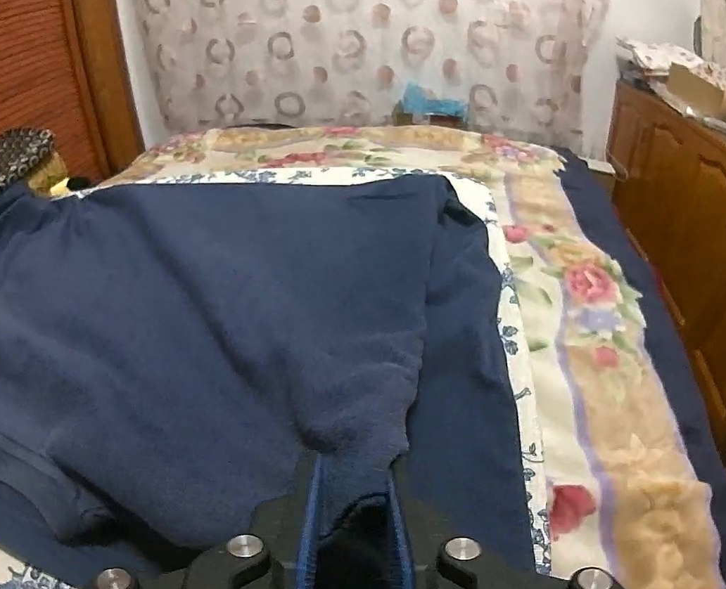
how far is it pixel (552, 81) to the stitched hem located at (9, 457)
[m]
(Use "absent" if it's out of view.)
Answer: 2.20 m
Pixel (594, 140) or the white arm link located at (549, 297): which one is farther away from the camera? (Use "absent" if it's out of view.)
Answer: absent
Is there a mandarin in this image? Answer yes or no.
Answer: no
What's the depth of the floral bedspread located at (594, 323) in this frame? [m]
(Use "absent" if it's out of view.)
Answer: 0.63 m
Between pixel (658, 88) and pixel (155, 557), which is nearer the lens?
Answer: pixel (155, 557)
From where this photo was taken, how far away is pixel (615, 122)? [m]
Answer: 1.77 m
